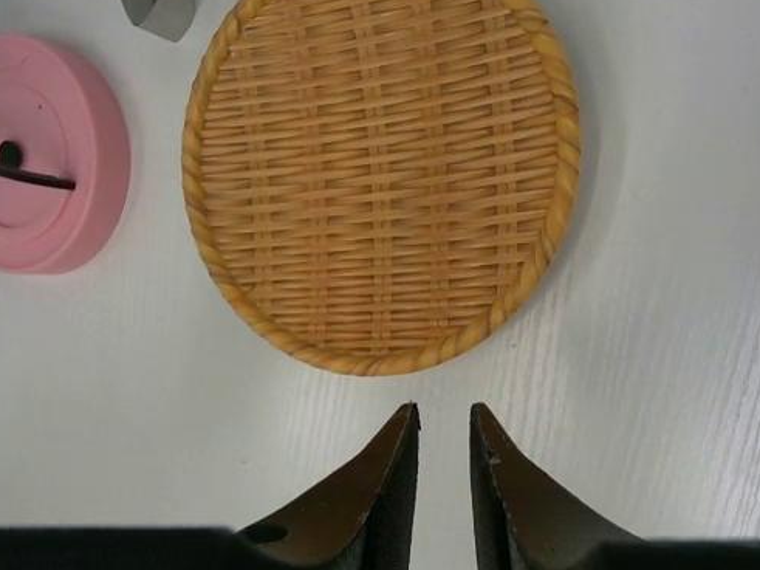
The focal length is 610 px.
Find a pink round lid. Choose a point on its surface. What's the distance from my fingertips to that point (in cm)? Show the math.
Where the fingertips would meet: pixel (439, 413), depth ≈ 14.9 cm
Pink round lid: pixel (33, 99), depth ≈ 30.4 cm
Forward = object depth − fingertip depth = 30.4 − 14.9 = 15.5 cm
Right of the fingertips ≈ -21.0 cm
Down from the fingertips ≈ -13.7 cm
Total distance = √(forward² + right² + down²) = √(15.5² + (-21.0)² + (-13.7)²) = 29.5 cm
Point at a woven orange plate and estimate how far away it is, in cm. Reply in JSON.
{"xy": [381, 132], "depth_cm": 25.4}
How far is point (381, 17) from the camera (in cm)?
24.5
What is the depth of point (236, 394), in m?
0.30
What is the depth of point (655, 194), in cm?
23.2
